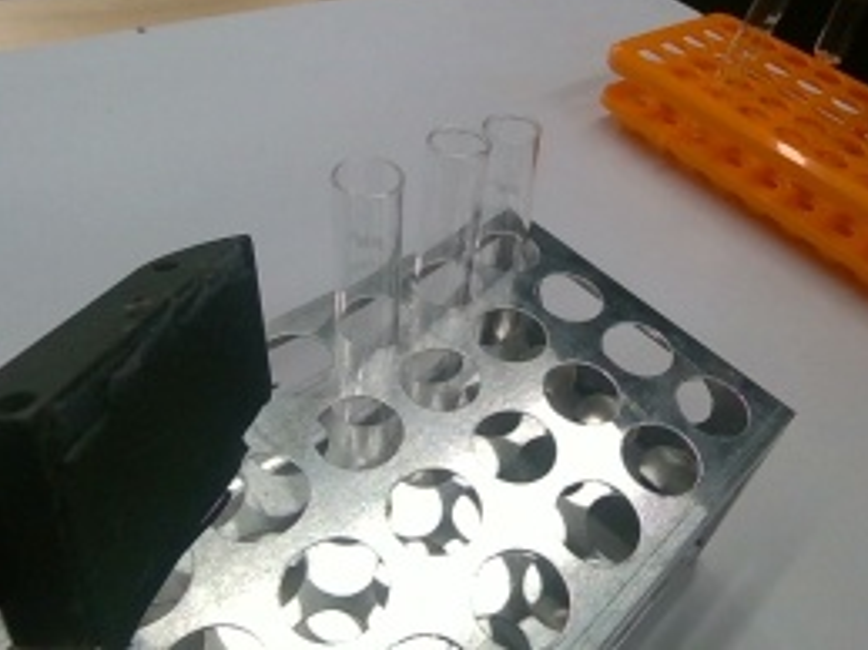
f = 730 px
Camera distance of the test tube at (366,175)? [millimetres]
The test tube at (366,175) is at a depth of 156 mm.
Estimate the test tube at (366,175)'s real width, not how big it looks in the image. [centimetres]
To grasp the test tube at (366,175), the gripper must open about 1.3 cm.
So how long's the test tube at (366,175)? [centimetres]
Judging from the image, the test tube at (366,175) is about 5.2 cm long.
